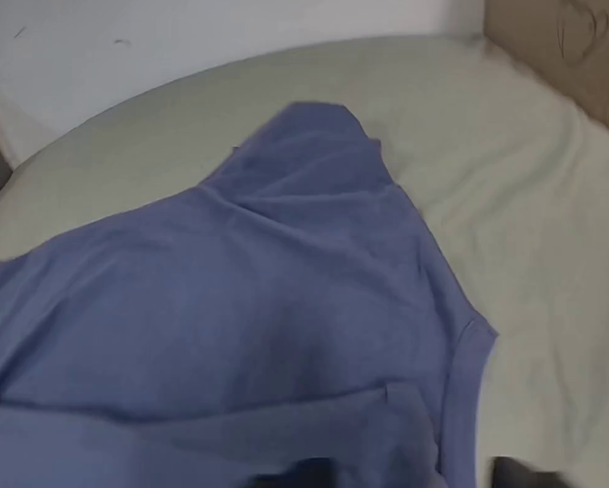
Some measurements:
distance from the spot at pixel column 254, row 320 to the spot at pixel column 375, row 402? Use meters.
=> approx 0.093 meters
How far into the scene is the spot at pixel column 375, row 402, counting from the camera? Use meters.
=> Approximately 0.163 meters.
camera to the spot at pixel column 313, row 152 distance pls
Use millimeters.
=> Maybe 325 millimeters.
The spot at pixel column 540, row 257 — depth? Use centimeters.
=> Depth: 20.3 centimeters.
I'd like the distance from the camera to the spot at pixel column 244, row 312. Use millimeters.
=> 227 millimeters, roughly.
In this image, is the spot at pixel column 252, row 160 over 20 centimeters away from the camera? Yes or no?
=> Yes
